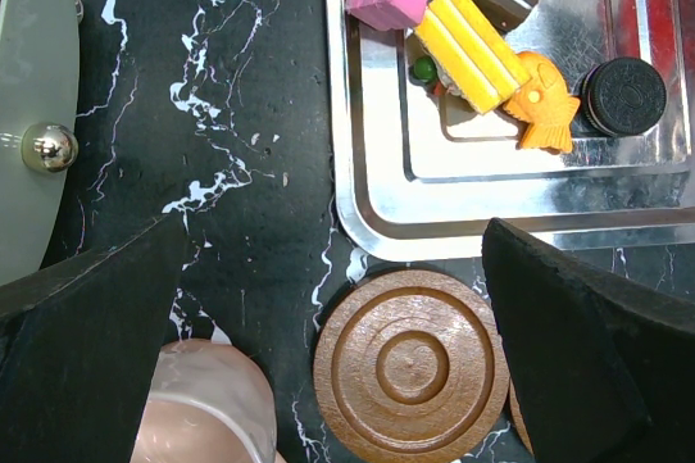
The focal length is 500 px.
Input: To set a cup down right next to the yellow sweet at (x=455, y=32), which side of the image should it go on, right or left?
(1) left (2) right
Output: (2)
Input: Where would the yellow sweet land, bottom or top, once the image is given a quarter-turn counterclockwise?
(1) top (2) bottom
Output: (1)
